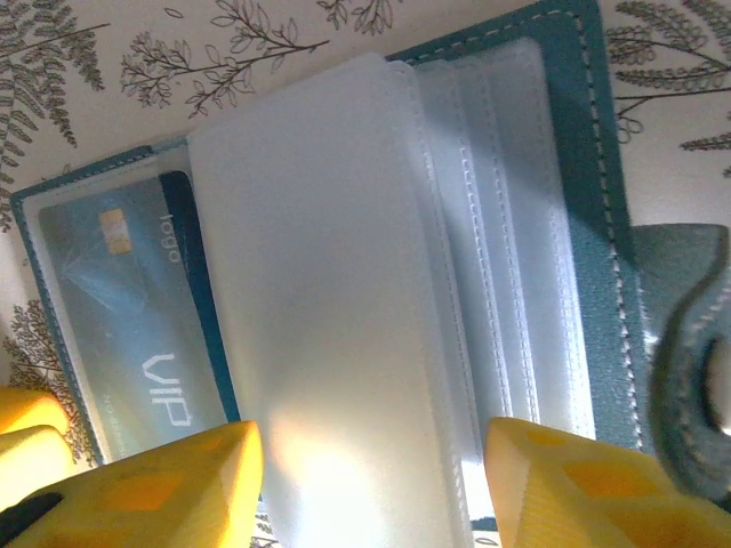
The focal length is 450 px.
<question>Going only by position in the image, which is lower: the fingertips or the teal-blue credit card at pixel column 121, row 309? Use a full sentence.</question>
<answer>In the image, the fingertips appear lower than the teal-blue credit card at pixel column 121, row 309.</answer>
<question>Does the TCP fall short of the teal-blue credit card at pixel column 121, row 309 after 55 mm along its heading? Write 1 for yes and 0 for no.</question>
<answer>0</answer>
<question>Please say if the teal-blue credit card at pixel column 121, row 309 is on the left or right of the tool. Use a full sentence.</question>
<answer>Relative to the gripper, the teal-blue credit card at pixel column 121, row 309 is on the left.</answer>
